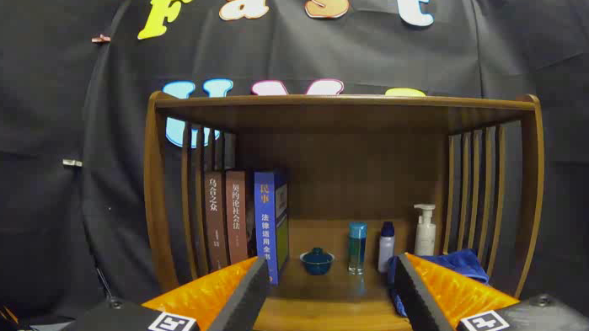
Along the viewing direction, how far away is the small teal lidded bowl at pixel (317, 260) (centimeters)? 63.5 centimeters
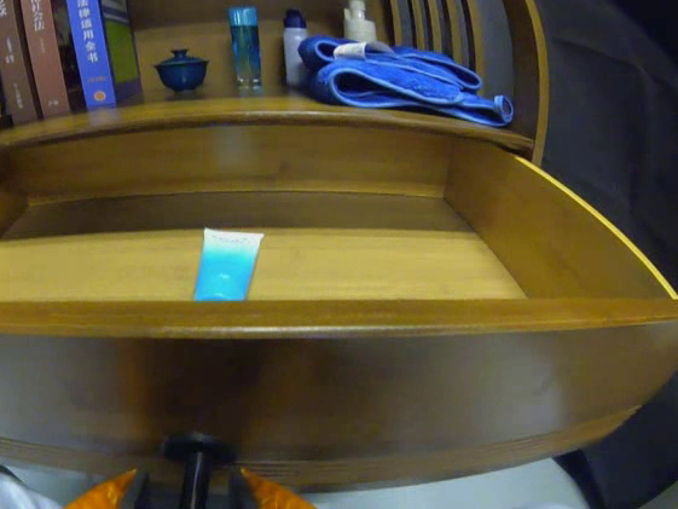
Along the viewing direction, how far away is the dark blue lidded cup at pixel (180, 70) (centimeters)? 44.2 centimeters
